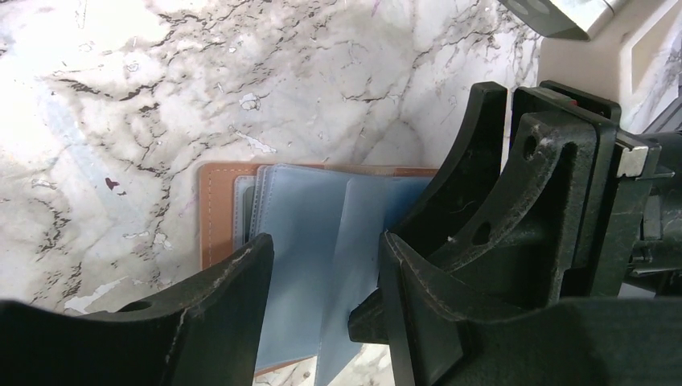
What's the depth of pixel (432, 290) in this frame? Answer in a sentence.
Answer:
The distance from the camera to pixel (432, 290) comes out to 0.084 m.
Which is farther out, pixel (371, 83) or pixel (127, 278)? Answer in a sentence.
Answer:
Of pixel (371, 83) and pixel (127, 278), the one farther from the camera is pixel (371, 83).
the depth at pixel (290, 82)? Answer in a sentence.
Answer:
From the viewpoint of this photo, pixel (290, 82) is 0.157 m away.
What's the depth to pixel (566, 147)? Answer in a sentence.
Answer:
The camera is separated from pixel (566, 147) by 0.097 m.
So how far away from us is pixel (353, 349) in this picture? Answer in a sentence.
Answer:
Pixel (353, 349) appears at a camera distance of 0.203 m.
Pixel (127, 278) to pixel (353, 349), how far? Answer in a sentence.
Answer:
Between pixel (127, 278) and pixel (353, 349), the distance is 0.126 m.
